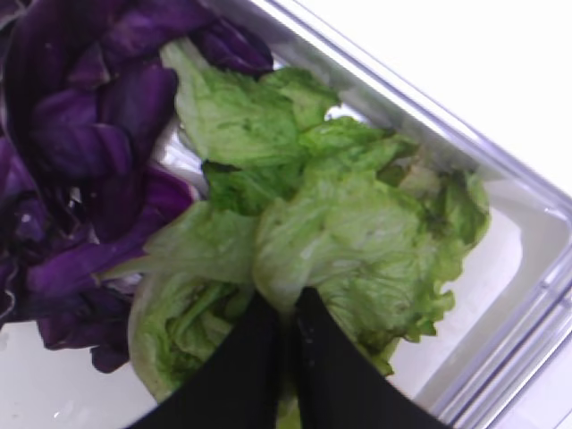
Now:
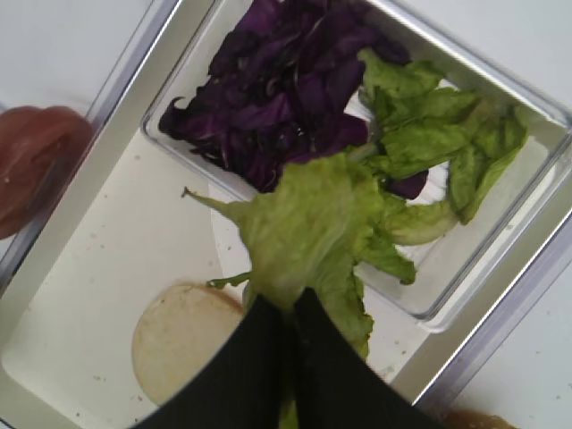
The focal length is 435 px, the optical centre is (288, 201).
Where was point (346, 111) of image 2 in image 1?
[161, 159]
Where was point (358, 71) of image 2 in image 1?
[165, 88]
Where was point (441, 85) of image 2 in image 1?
[330, 115]
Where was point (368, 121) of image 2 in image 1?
[201, 180]
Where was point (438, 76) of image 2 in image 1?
[325, 100]
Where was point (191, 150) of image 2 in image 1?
out of view
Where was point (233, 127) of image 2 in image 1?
out of view
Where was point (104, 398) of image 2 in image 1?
out of view
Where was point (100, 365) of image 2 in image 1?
out of view
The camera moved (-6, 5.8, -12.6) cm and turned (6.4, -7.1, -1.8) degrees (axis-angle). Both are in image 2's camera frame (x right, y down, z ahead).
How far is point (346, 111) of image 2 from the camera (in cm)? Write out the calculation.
In image 1: (161, 159)
Lens distortion: small
Corrected for the turn = (161, 159) rotated by (-6.4, 7.1, 1.8) degrees = (219, 205)
Shift in x = 219 − 346 = -127 px
Pixels from centre = 219 − 288 = -69 px
Depth = (focal length × move right − pixels from centre × move ahead) ÷ shift = (435 × (-6) − (-69) × (-12.6)) ÷ (-127) = (-2610 − 869.4) ÷ (-127) = -3479.4 ÷ (-127) = 27.4 cm
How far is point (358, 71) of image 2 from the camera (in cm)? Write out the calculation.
In image 1: (165, 88)
Lens distortion: small
Corrected for the turn = (165, 88) rotated by (-6.4, 7.1, 1.8) degrees = (226, 138)
Shift in x = 226 − 358 = -132 px
Pixels from centre = 226 − 288 = -62 px
Depth = (focal length × move right − pixels from centre × move ahead) ÷ shift = (435 × (-6) − (-62) × (-12.6)) ÷ (-132) = (-2610 − 781.2) ÷ (-132) = -3391.2 ÷ (-132) = 25.7 cm
